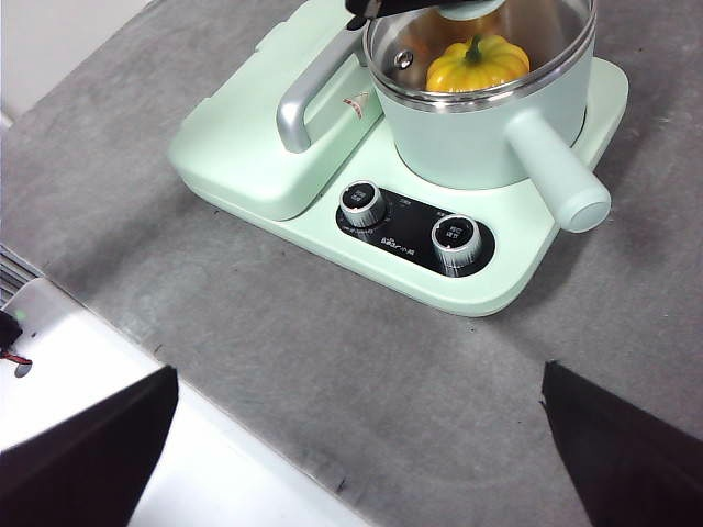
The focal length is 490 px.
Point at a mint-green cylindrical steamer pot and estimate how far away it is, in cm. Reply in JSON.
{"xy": [503, 134], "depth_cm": 33.1}
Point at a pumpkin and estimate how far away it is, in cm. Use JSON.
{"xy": [479, 63], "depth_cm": 37.8}
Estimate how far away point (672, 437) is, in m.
0.09
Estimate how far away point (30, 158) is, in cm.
70.3
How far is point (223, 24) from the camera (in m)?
0.75
